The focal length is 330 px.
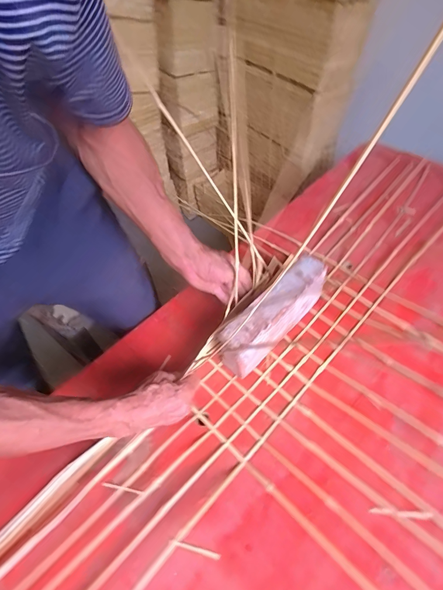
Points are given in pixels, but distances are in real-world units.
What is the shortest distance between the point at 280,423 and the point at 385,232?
1.707 ft

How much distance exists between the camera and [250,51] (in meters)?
1.119

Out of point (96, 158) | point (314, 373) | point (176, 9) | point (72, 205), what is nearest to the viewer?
point (96, 158)

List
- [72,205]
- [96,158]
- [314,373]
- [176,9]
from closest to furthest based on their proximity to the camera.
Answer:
[96,158], [72,205], [314,373], [176,9]

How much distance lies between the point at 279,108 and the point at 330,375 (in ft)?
3.192

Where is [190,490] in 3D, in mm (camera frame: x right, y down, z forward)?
(-45, 285, 473)

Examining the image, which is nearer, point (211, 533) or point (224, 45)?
point (211, 533)

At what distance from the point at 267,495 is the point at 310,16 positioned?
1173 mm

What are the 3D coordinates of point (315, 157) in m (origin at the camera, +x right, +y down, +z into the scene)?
(0.340, -0.499, 1.181)

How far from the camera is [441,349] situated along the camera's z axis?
0.563 meters

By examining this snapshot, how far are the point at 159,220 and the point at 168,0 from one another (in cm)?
100.3

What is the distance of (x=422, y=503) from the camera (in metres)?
0.434

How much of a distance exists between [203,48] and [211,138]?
0.322 m

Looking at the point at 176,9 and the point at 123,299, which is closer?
the point at 123,299

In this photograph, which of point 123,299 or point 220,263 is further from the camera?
point 123,299

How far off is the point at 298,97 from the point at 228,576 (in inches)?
47.67

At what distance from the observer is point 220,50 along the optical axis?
1.185m

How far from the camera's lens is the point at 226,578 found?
416 millimetres

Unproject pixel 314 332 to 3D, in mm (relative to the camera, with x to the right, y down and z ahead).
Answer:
(174, 71, 613)

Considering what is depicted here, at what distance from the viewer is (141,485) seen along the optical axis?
18.99 inches

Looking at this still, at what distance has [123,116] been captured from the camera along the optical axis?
0.330 metres

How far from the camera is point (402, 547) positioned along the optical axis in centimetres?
42.5

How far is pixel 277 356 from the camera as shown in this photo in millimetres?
592
